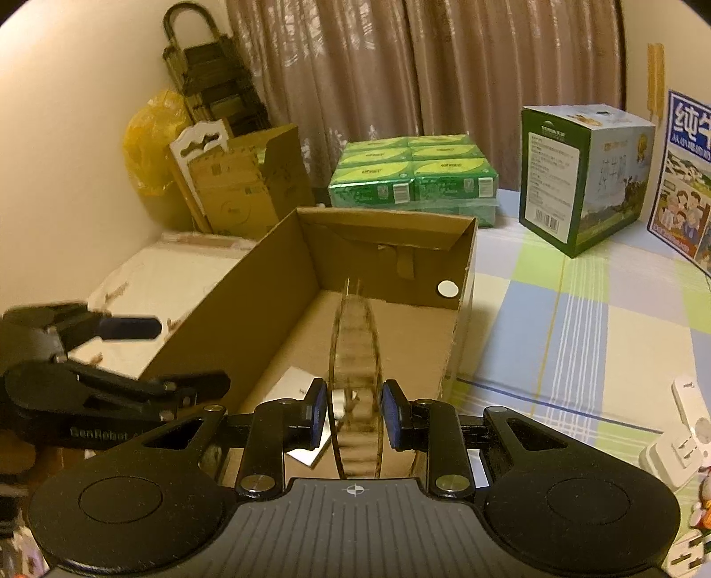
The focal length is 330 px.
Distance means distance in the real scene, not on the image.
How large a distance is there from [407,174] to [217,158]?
89.2 centimetres

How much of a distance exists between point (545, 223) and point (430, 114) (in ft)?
3.326

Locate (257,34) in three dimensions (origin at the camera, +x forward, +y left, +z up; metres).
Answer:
(1.291, 0.532, 1.480)

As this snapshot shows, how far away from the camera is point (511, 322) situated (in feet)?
1.187

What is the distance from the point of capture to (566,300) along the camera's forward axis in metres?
0.366

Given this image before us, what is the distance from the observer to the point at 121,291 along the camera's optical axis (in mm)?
1153

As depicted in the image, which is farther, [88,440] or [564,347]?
[564,347]

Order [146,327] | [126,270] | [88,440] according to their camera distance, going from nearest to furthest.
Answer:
[88,440], [146,327], [126,270]

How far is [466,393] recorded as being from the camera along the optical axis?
0.310 metres

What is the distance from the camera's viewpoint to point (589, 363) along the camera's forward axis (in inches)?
11.66

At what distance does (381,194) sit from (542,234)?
26.5 cm

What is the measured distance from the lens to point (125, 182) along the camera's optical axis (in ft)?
3.898

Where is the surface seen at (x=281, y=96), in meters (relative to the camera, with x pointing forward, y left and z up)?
(1.535, 0.408, 1.162)

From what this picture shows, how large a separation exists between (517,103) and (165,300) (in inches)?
60.49

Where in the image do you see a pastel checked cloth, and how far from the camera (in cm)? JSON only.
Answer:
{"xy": [578, 338], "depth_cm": 32.2}

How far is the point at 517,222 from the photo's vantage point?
506 mm

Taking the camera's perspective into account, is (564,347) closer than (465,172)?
Yes

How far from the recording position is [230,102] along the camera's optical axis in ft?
4.856
